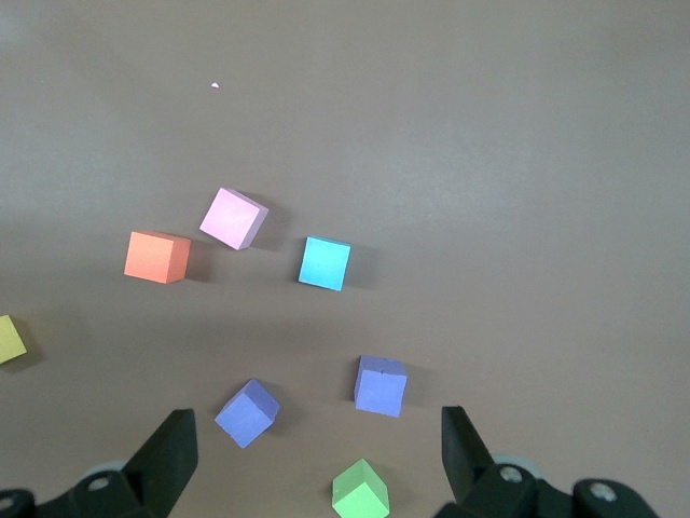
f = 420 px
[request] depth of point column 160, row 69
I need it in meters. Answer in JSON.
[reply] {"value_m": 0.594}
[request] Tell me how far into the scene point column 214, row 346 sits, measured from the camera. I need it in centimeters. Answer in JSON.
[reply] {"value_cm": 63.4}
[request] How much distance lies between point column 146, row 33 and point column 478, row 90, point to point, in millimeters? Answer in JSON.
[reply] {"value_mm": 479}
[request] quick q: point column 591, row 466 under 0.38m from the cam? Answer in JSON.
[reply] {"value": false}
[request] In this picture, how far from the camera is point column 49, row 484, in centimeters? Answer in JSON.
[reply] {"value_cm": 65.9}
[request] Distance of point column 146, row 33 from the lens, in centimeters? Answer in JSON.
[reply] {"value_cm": 58.9}
